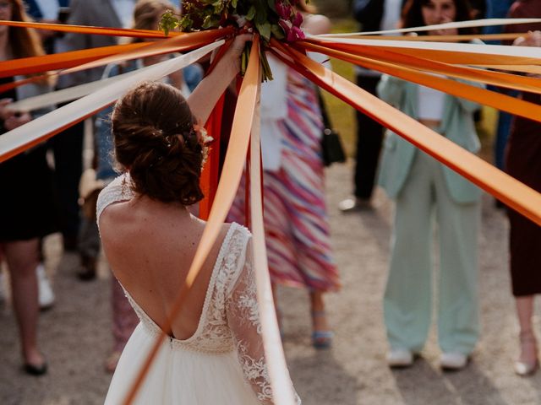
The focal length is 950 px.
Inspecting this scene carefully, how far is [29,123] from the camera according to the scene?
2.67 metres

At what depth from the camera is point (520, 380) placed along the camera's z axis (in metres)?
4.95

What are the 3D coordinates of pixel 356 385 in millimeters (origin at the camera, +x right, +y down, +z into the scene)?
(447, 953, 4953)

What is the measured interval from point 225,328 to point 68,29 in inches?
42.3

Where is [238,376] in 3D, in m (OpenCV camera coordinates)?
(-0.10, 0.54, 2.95)

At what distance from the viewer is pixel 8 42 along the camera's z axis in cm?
497

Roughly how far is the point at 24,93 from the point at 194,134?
105 inches

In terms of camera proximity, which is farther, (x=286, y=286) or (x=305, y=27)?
(x=286, y=286)

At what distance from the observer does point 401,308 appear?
5238 millimetres

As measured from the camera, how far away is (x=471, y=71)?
278cm

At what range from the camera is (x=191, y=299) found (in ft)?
8.89

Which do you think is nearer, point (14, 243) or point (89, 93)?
point (89, 93)

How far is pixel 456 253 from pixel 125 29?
2651mm

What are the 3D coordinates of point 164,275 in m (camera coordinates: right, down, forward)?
(-0.30, 0.21, 2.71)

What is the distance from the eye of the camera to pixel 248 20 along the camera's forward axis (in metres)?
2.92

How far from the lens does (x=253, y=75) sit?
2.74 metres

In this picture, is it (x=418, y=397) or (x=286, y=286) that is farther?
(x=286, y=286)

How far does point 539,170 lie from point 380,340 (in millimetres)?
1366

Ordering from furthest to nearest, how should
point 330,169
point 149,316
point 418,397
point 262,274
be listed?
point 330,169
point 418,397
point 149,316
point 262,274

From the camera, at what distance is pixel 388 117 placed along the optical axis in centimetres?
254

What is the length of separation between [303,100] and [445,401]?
1811 mm

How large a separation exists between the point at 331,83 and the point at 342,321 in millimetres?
3144

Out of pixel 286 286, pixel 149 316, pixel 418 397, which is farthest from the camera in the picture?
pixel 286 286
